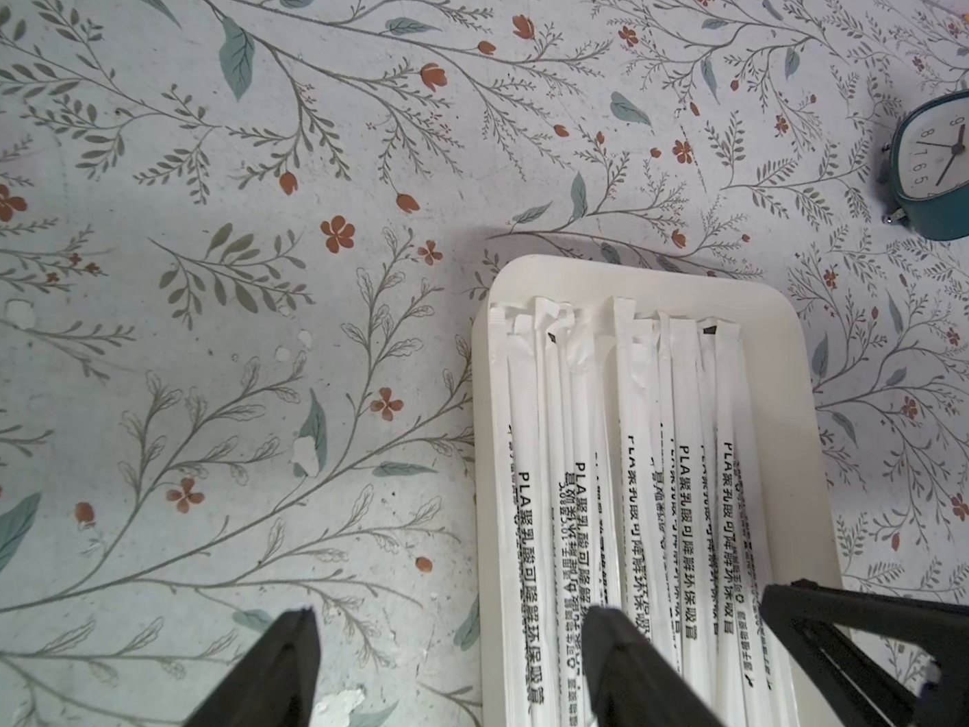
Q: lateral offset of the shallow white rectangular storage box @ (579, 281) from the end effector's fingertips. I need it in meters. 0.052 to the right
Using the camera on my hand, how far up or down is the shallow white rectangular storage box from where I point? I need it in meters. 0.026 up
Compute the depth of the shallow white rectangular storage box in camera coordinates. I need it in meters. 0.216
